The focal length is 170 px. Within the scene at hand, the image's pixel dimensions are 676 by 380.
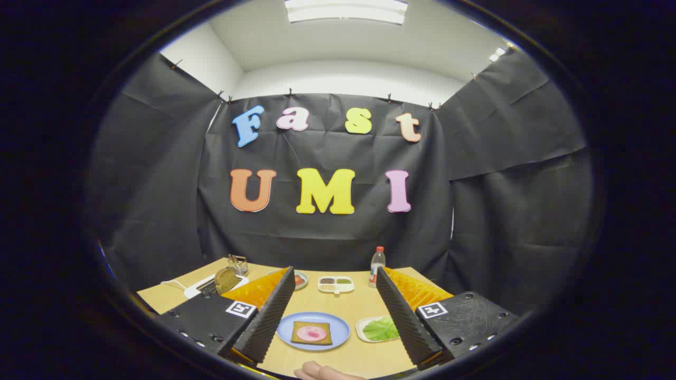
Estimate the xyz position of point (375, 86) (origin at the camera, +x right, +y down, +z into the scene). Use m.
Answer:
(0.289, -1.076, 1.191)

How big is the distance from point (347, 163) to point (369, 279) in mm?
795

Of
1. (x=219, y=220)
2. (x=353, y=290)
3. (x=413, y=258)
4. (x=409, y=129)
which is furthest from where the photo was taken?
(x=409, y=129)

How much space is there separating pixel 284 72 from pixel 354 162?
4.397ft

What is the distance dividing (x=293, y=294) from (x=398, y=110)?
5.011 ft

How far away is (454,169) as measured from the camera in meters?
1.016

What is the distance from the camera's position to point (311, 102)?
3.676ft

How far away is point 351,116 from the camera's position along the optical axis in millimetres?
1128

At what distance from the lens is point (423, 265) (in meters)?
1.009

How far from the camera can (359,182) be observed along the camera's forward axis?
3.527 ft

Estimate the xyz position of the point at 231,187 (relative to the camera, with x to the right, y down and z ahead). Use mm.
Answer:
(-755, -49, 969)

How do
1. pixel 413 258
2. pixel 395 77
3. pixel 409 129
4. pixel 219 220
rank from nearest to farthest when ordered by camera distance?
1. pixel 219 220
2. pixel 413 258
3. pixel 409 129
4. pixel 395 77

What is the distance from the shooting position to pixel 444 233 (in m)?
1.010

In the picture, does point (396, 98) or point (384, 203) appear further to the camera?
point (396, 98)

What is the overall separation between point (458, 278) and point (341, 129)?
1.461 m

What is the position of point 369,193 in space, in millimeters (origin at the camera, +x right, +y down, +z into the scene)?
(167, 4, 1068)

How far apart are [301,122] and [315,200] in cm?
65.3

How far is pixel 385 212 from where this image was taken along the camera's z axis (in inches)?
41.46

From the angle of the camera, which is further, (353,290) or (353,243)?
(353,243)

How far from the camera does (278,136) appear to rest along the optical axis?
106.2 cm

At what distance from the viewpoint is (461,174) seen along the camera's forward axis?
0.952 meters

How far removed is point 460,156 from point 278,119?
1.346 meters

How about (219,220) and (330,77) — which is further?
(330,77)
